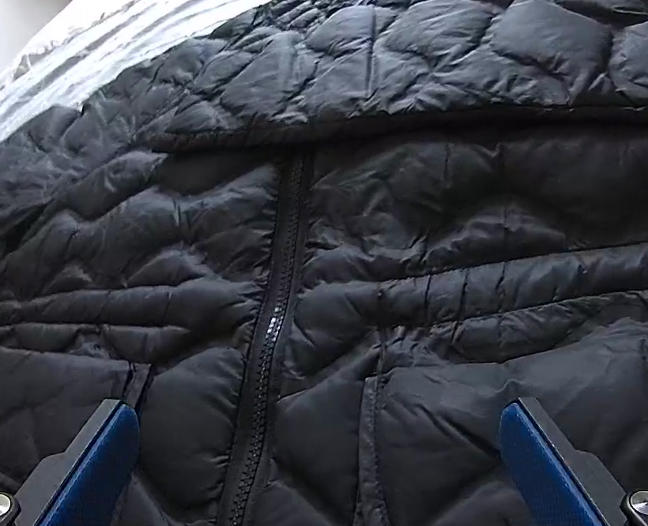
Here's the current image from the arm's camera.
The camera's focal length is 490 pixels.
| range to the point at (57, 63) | 29.1 in |
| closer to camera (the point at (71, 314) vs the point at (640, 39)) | the point at (640, 39) |
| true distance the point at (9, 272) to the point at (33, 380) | 5.2 in |
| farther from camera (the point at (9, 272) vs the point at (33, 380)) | the point at (9, 272) |
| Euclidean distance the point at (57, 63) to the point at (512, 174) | 33.3 in |
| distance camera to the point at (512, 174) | 7.9 in |
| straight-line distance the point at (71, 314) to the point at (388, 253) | 7.3 in |
